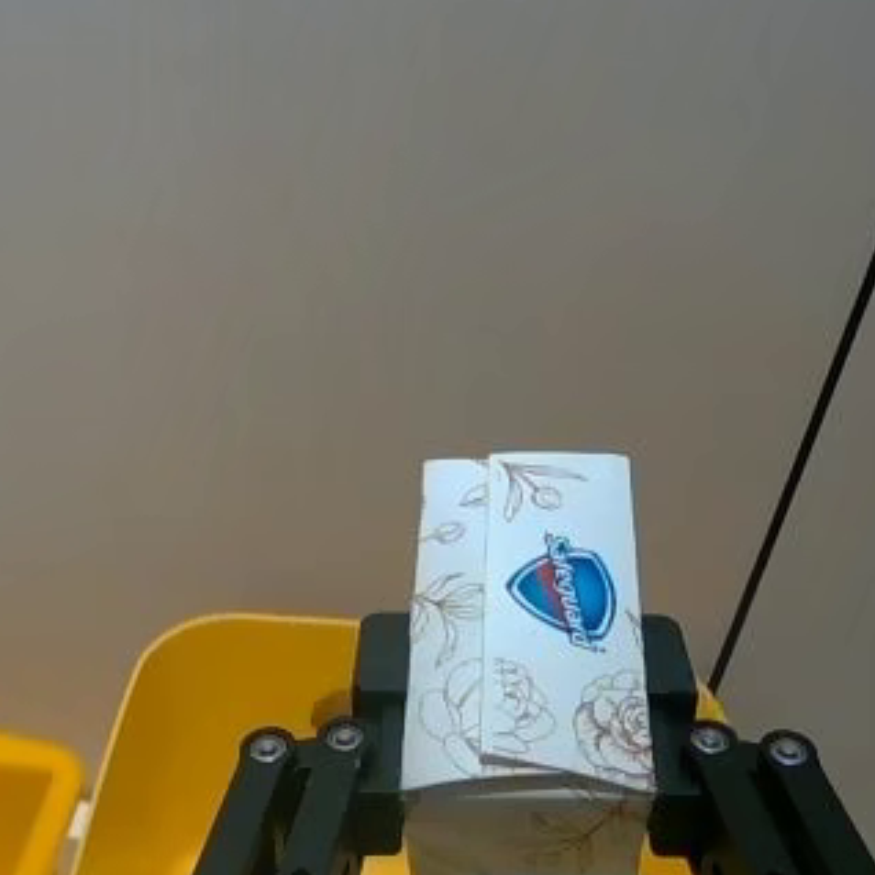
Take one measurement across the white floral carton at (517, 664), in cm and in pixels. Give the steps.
Actual span ≈ 3.3 cm
Opposite edges: (410, 667), (641, 661)
Span in the image = √((641 - 410)² + (667 - 661)²) = 231 px
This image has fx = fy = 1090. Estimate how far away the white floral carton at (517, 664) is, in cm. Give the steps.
Distance = focal length × actual span / span in the image = 1090 × 3.3 / 231 = 15.6 cm
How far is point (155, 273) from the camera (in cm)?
32.6
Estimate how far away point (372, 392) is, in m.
0.346
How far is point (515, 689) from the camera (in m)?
0.151
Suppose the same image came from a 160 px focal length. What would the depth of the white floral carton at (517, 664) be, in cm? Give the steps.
Distance = focal length × actual span / span in the image = 160 × 3.3 / 231 = 2.3 cm
